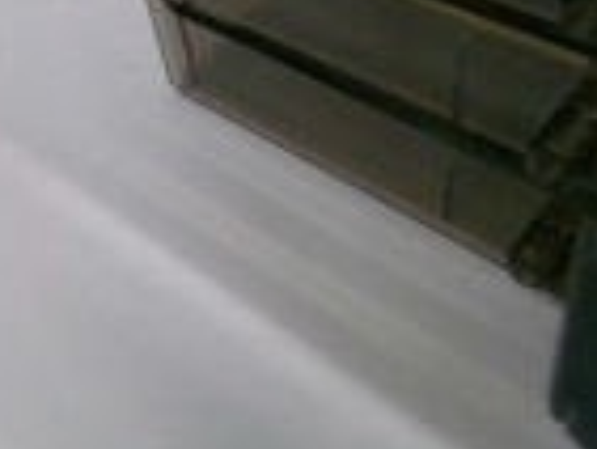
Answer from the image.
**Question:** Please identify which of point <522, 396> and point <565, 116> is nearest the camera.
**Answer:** point <565, 116>

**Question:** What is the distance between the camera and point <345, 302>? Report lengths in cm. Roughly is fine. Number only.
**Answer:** 21

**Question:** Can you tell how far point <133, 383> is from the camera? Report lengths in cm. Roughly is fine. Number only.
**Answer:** 20

